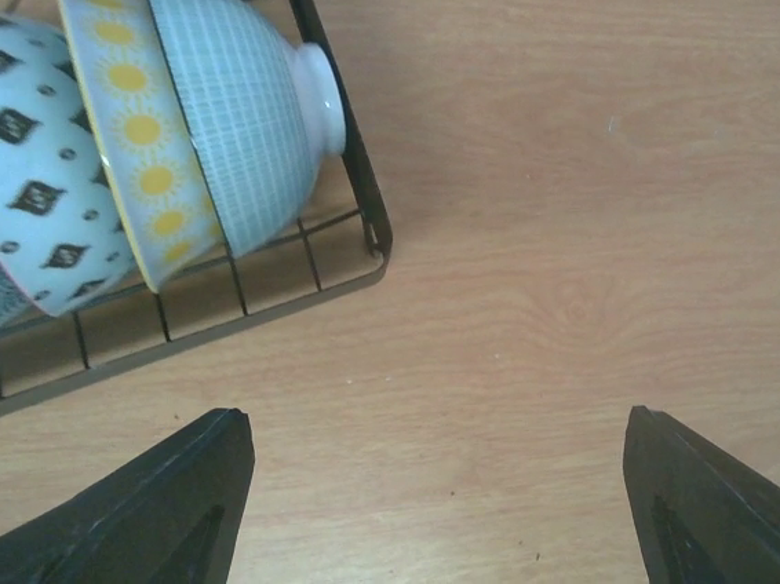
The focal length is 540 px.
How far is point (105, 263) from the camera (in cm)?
19.4
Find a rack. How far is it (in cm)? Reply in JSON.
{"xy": [332, 254], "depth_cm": 28.3}
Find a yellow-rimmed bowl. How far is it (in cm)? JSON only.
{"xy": [155, 174], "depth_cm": 17.5}
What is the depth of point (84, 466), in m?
0.252
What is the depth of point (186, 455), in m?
0.073
